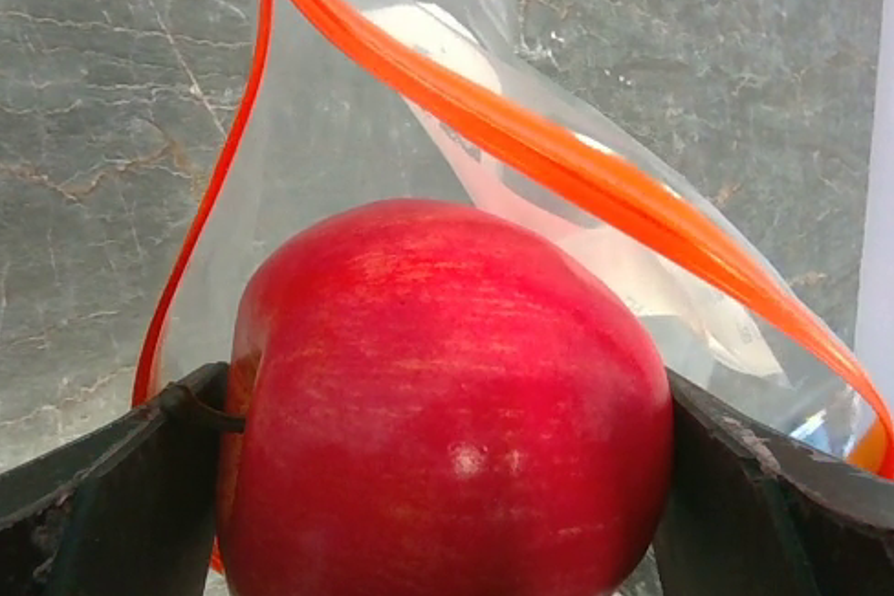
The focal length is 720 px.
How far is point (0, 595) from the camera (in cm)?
6.9
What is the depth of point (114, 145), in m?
0.231
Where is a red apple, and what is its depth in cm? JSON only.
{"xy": [442, 488], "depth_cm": 9.4}
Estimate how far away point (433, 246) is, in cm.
10.9
